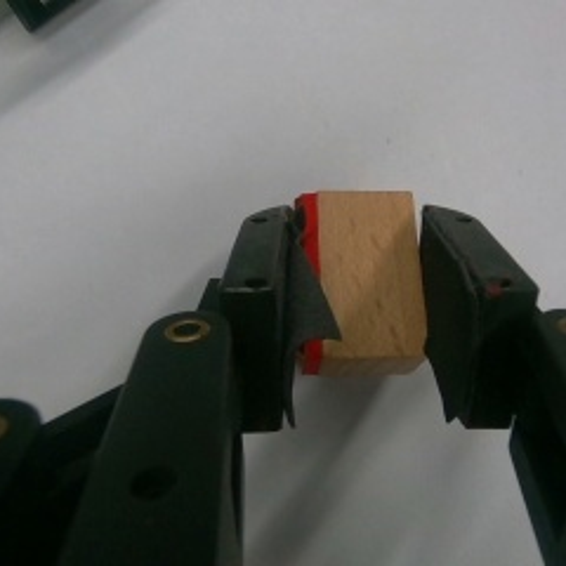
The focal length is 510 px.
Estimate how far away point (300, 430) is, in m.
0.11
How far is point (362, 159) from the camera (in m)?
0.13
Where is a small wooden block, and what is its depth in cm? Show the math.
Pixel: (369, 281)
Endpoints: (321, 283), (420, 283)
Apparent size = 420 - 321 = 99 px
Actual size ≈ 1.9 cm
Depth = focal length * actual size / apparent size = 510 * 1.9 / 99 = 9.8 cm
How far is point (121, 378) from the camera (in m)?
0.11
